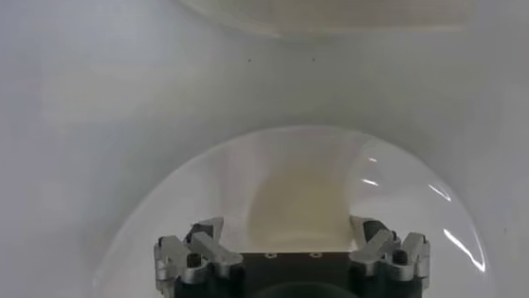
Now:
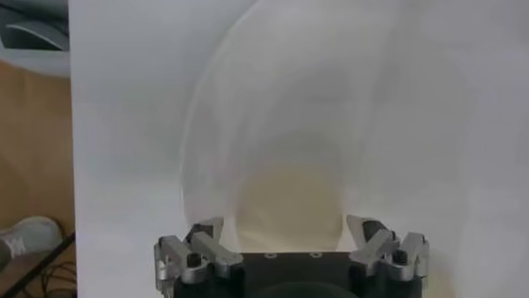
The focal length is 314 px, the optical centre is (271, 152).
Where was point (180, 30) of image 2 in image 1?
[74, 215]
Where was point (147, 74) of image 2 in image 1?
[43, 261]
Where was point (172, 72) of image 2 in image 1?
[69, 255]
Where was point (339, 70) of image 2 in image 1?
[233, 233]
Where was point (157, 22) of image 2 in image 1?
[49, 209]
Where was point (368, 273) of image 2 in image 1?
on the gripper
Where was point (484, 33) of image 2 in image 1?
[357, 184]
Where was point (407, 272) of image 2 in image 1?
on the gripper
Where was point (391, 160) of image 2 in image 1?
out of view
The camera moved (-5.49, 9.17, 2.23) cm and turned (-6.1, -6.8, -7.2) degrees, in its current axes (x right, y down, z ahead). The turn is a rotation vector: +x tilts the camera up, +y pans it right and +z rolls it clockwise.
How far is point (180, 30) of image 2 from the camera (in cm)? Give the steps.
Same point in image 1: (74, 215)
Lens distortion: small
With the camera's turn undone = (74, 215) rotated by (6.1, 6.8, 7.2) degrees = (121, 157)
Parallax in y = 157 − 30 = 127 px
Pixels from centre = 157 − 152 = 5 px
Depth = (focal length × move down − pixels from centre × move ahead) ÷ parallax = (314 × 9.17 − 5 × 2.23) ÷ 127 = (2879.38 − 11.15) ÷ 127 = 2868.23 ÷ 127 = 22.6 cm
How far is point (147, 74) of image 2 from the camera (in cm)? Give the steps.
Same point in image 1: (43, 261)
Lens distortion: small
With the camera's turn undone = (43, 261) rotated by (6.1, 6.8, 7.2) degrees = (92, 194)
Parallax in y = 194 − 74 = 120 px
Pixels from centre = 194 − 152 = 42 px
Depth = (focal length × move down − pixels from centre × move ahead) ÷ parallax = (314 × 9.17 − 42 × 2.23) ÷ 120 = (2879.38 − 93.66) ÷ 120 = 2785.72 ÷ 120 = 23.2 cm
